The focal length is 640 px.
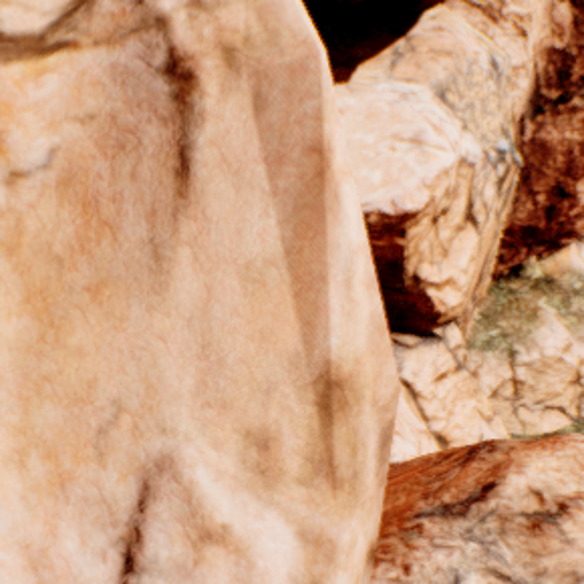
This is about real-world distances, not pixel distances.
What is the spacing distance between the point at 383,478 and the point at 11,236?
2.44 metres

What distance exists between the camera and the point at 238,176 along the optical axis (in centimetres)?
340

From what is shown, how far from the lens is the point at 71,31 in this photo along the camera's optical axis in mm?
3925

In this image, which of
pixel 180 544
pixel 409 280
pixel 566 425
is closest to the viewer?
pixel 180 544

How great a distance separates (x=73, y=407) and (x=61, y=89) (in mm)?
1816

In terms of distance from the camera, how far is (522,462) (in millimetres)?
8641

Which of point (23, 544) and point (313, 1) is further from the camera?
point (313, 1)

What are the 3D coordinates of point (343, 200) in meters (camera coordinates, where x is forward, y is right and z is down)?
(3.30, 0.22, -0.40)

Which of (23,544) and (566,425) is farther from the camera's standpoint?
(566,425)

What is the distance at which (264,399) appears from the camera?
325 centimetres

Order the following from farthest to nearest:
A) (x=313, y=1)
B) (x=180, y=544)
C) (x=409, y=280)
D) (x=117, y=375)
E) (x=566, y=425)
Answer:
(x=566, y=425)
(x=313, y=1)
(x=409, y=280)
(x=117, y=375)
(x=180, y=544)

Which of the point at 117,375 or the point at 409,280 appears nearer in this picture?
the point at 117,375

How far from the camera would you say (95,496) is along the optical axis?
318 cm

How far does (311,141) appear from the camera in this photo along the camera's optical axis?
330 cm

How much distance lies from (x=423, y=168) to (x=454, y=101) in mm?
2642

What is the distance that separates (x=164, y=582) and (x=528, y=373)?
17631mm

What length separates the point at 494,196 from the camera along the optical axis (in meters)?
13.3

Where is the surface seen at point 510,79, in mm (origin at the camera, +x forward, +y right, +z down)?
(15112, 4293, -4087)

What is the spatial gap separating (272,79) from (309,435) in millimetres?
1741

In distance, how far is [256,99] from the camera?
3429 mm

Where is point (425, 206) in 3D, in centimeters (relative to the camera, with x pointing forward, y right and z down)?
(1081, 197, -118)

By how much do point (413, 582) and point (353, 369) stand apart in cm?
558

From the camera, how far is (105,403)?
330 cm
